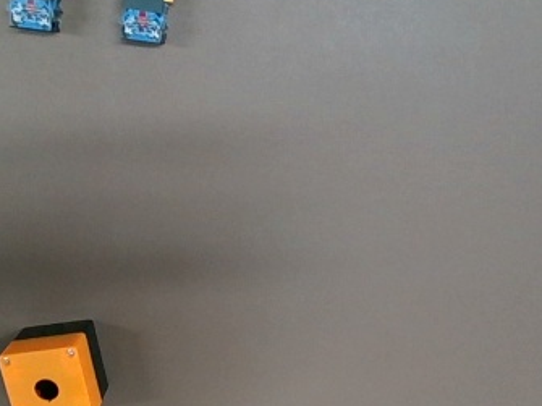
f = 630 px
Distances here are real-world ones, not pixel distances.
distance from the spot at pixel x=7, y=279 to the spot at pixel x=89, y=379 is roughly 128 millimetres
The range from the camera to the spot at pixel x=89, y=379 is 568 millimetres.
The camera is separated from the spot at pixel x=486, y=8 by 556 millimetres.
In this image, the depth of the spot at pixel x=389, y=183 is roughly 589 millimetres.
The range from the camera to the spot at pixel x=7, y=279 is 601 millimetres.
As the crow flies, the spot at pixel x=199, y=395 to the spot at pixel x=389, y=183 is 288 millimetres.
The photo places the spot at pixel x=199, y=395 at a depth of 633 millimetres.
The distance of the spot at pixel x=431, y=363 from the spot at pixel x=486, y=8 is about 342 millimetres.
